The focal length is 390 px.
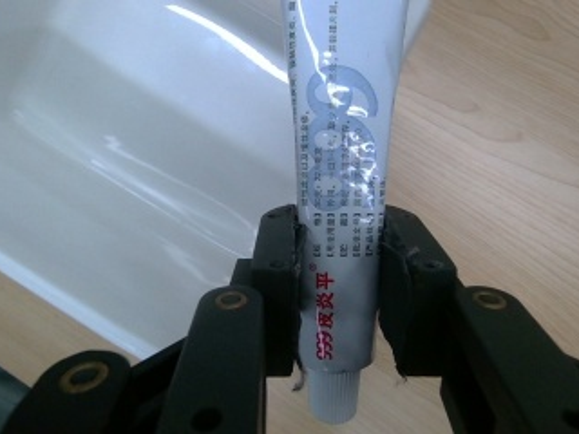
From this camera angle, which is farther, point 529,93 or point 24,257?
point 529,93

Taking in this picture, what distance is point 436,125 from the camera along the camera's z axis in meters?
0.247

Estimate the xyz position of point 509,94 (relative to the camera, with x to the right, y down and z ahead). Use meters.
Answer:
(0.137, -0.076, 0.239)

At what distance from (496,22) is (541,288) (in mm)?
171

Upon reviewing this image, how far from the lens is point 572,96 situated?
0.234 meters

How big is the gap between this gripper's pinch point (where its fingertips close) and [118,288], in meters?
0.158

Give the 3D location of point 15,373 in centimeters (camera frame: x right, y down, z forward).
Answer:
(-21.9, 12.5, 32.2)

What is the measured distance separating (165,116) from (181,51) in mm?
45

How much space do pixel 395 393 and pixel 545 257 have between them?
5.29 inches

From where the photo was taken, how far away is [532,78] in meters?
0.236

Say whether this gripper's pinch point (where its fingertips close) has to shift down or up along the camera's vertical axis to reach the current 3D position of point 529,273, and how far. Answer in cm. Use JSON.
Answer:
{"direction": "down", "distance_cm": 3.0}

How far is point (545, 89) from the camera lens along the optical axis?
0.235 meters

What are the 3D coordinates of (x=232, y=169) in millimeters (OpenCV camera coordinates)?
(-38, -33, 270)

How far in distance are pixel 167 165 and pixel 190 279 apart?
0.082m

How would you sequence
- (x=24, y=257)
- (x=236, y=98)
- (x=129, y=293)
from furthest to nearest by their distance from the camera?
1. (x=236, y=98)
2. (x=129, y=293)
3. (x=24, y=257)

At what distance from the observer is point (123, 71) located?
274 millimetres

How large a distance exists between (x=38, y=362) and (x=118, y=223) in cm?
13.6

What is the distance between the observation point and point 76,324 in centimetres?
30.9

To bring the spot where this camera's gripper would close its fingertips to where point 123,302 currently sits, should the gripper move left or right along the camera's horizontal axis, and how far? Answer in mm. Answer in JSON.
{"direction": "left", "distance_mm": 97}

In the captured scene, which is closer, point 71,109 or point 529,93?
point 529,93

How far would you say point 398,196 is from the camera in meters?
0.254

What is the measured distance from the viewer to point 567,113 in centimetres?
23.5

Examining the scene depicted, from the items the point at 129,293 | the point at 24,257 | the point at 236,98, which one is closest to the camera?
the point at 24,257

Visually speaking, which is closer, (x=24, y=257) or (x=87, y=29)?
(x=24, y=257)

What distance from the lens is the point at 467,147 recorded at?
0.245m

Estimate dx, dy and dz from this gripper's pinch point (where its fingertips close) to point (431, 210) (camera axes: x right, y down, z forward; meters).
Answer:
(0.079, -0.011, 0.140)

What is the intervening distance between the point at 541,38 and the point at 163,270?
0.945 feet
